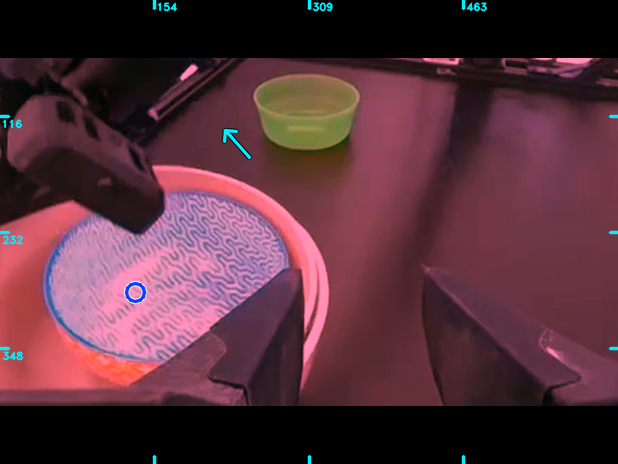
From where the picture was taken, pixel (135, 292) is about 0.252 m away.
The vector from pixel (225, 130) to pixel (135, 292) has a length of 0.366 m.
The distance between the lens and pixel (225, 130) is 0.584 m.
